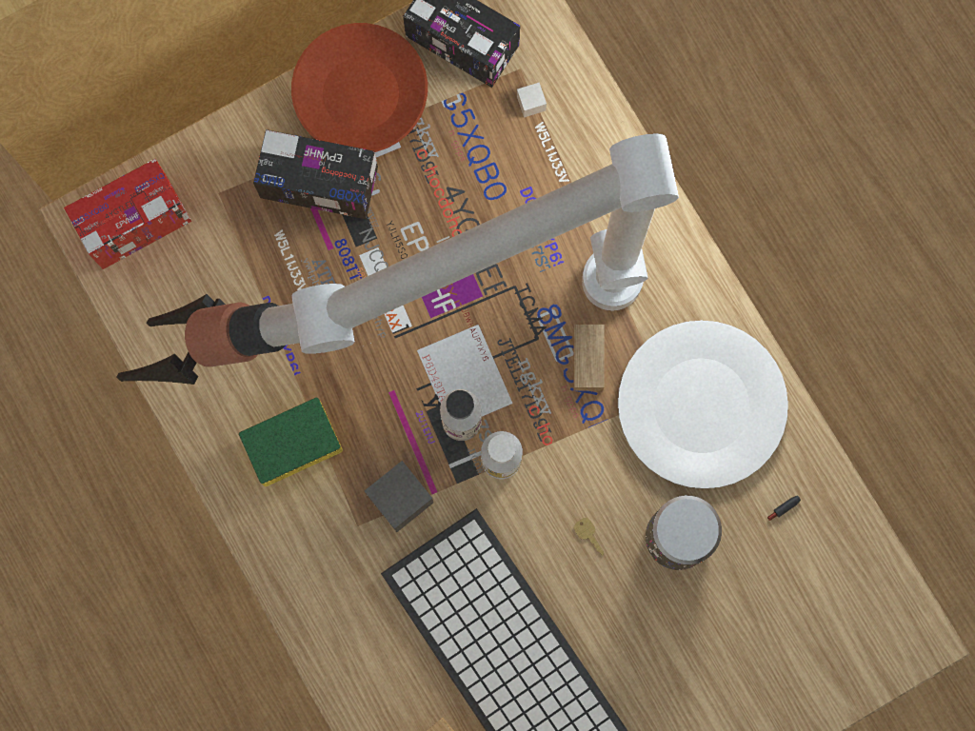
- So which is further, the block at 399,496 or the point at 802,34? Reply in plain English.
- I think the point at 802,34.
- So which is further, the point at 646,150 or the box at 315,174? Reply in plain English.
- I think the box at 315,174.
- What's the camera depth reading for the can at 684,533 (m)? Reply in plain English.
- Maybe 2.02m.
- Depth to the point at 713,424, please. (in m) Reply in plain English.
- Around 2.15m.
